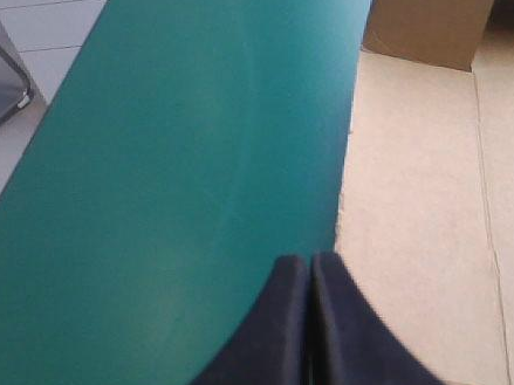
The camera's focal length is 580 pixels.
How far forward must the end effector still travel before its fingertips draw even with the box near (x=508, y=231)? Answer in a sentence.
It's 237mm.
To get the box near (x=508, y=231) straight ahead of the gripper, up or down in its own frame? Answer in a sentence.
It's down in the gripper's frame.
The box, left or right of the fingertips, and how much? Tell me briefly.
137mm right or so.
